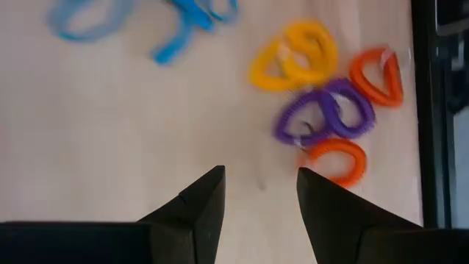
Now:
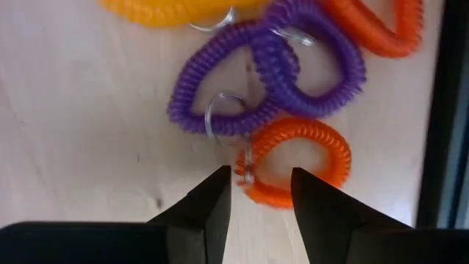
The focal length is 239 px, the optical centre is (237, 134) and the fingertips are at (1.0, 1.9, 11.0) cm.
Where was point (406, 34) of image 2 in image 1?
[396, 97]
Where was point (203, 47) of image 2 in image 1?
[293, 100]
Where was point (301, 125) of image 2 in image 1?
[339, 143]
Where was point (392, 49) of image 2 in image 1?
[390, 104]
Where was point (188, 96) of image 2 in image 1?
[283, 123]
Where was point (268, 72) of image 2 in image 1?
[327, 113]
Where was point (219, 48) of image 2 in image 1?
[303, 100]
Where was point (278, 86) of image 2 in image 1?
[332, 121]
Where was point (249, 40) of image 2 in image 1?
[316, 97]
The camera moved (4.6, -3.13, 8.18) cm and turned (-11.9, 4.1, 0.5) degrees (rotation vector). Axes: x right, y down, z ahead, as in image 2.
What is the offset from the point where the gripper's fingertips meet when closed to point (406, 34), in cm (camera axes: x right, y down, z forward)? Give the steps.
Match in image 1: (396, 97)
Lens distortion: too large to triangulate
Depth: about 10.3 cm
Right of the camera = (x - centre x) * depth / focal length = (406 - 237) * 10.3 / 239 = 7.3 cm
Down from the camera = (y - centre y) * depth / focal length = (34 - 134) * 10.3 / 239 = -4.3 cm
From the fingertips = (right, down, depth) - fingertips = (7.3, -4.3, 10.3) - (1.0, 1.9, 11.0) = (6.3, -6.2, -0.7) cm
Between the fingers? no
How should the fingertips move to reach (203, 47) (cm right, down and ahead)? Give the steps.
Match in image 1: (293, 100)
Lens distortion: small
Without the rotation = (293, 100) rotated by (11.9, -4.1, -0.5) degrees = (277, 47)
Parallax in x = 277 - 203 = 74 px
Pixels from centre = 277 - 237 = 40 px
Depth = (focal length * move right - pixels from centre * move ahead) / parallax = (239 * 4.6 - 40 * 8.18) / 74 = (1099.4 - 327.2) / 74 = 772.2 / 74 = 10.4 cm
Right of the camera = (x - centre x) * depth / focal length = (203 - 237) * 10.4 / 239 = -1.5 cm
Down from the camera = (y - centre y) * depth / focal length = (47 - 134) * 10.4 / 239 = -3.8 cm
From the fingertips = (right, down, depth) - fingertips = (-1.5, -3.8, 10.4) - (1.0, 1.9, 11.0) = (-2.5, -5.7, -0.6) cm
Between the fingers? no
